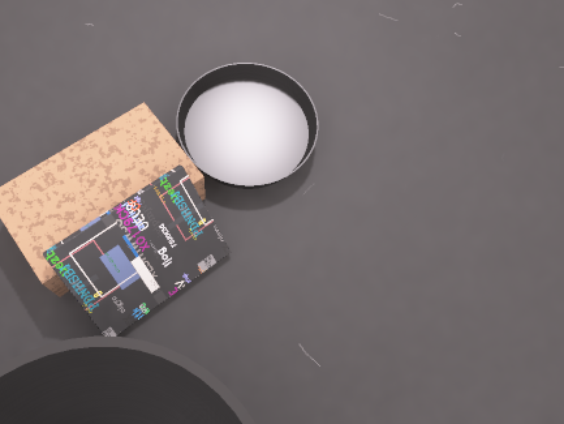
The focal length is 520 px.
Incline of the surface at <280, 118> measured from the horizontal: 0 degrees
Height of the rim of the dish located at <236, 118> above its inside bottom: 1.4 centimeters
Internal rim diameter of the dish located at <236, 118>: 10.2 centimeters
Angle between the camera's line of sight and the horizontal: 68 degrees
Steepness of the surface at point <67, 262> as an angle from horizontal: 43 degrees
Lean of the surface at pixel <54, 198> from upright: 90 degrees
